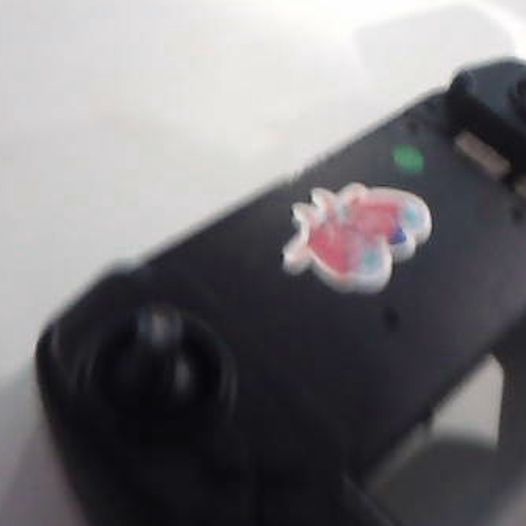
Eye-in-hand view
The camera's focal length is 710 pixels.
[request] what depth is the red-white sticker at
Round it.
[reply] I'd estimate 21cm.
[request] Do you know how wide the red-white sticker is? Round it.
[reply] That'd be about 4cm.
